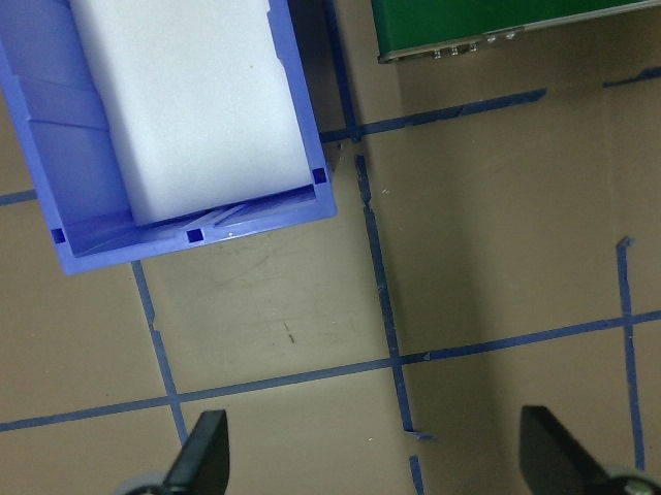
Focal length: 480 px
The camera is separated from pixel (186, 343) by 19.8 in.
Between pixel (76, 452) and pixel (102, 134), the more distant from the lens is pixel (76, 452).
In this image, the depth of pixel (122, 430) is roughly 20.8 in.
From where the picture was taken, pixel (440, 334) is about 19.5 in away.
